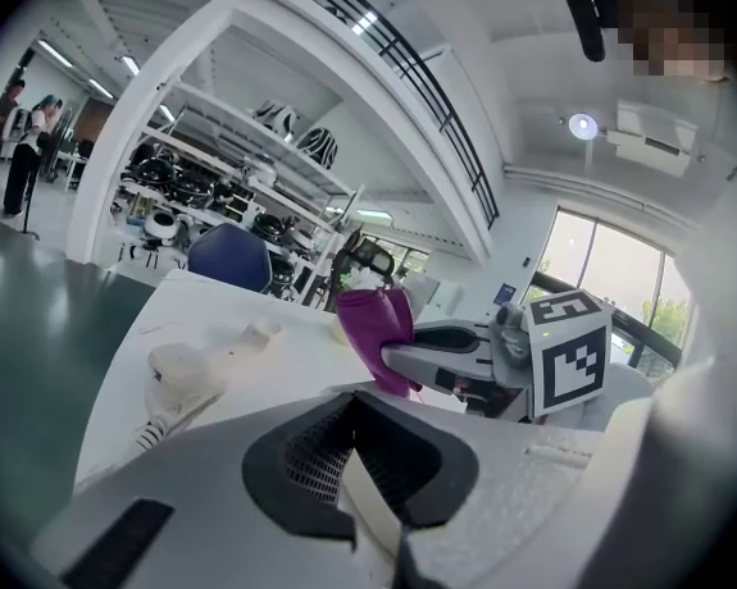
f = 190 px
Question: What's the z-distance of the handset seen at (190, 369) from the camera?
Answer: 5.1 in

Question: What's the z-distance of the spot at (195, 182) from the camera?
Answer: 40.7 in

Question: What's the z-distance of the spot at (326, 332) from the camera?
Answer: 18.8 in

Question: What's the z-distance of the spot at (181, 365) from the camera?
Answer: 4.8 in

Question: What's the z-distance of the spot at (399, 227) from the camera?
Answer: 204.6 in

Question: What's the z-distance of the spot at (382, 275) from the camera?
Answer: 54.3 in

